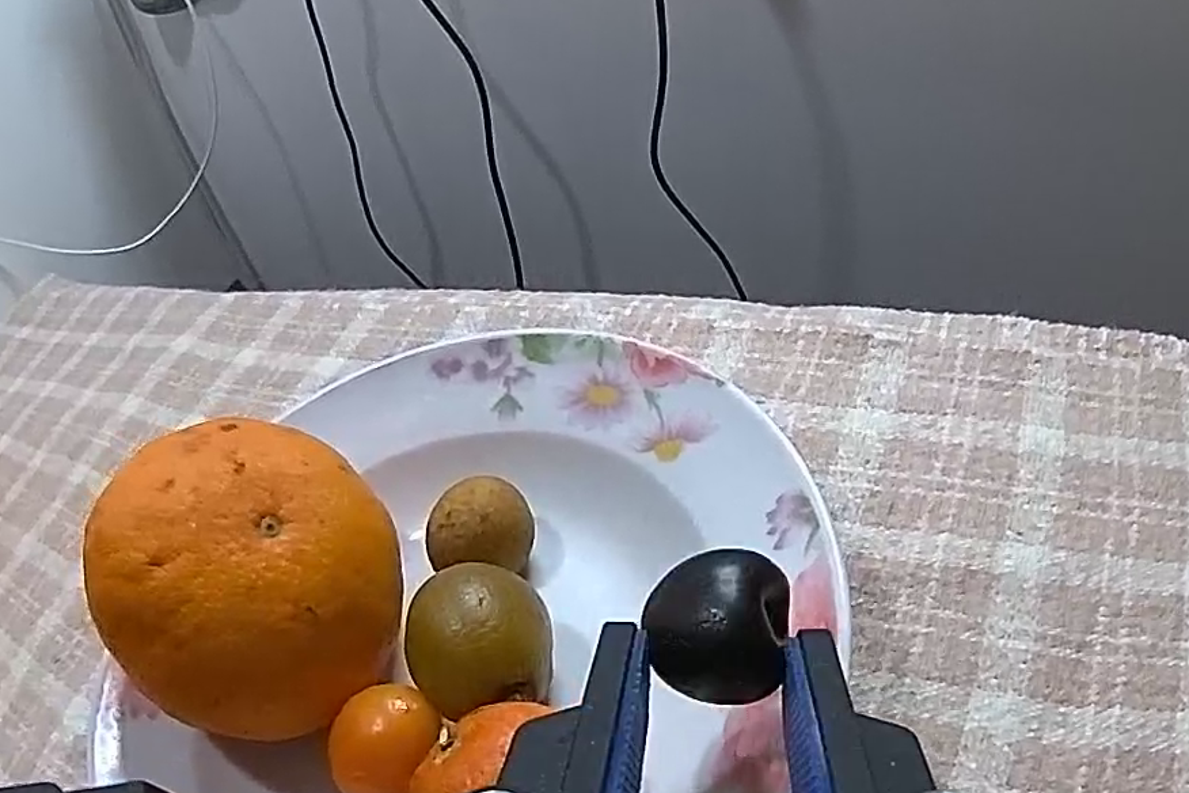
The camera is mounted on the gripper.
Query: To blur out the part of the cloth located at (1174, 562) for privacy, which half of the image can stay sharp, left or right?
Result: left
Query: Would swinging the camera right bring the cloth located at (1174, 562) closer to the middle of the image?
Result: yes
